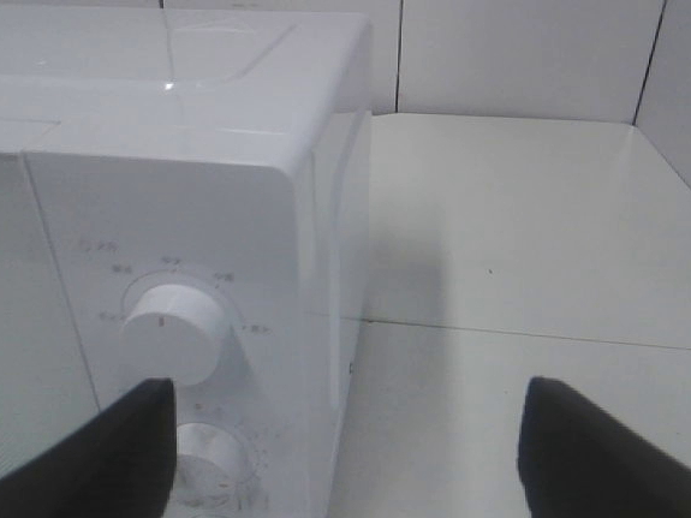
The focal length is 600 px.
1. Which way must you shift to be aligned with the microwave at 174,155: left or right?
left
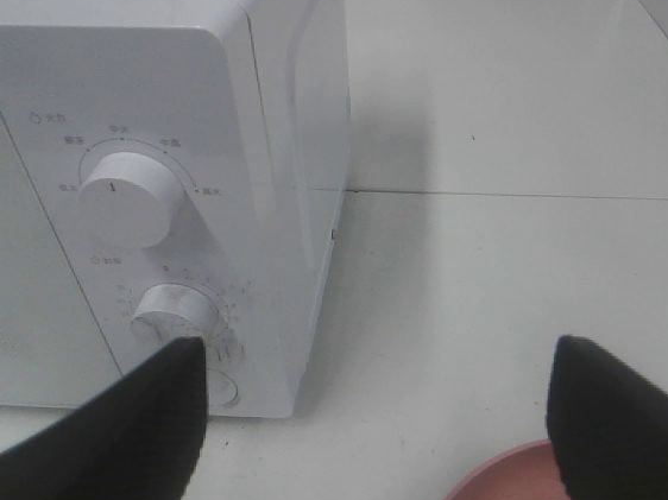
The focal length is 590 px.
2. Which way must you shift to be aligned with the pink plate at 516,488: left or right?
right
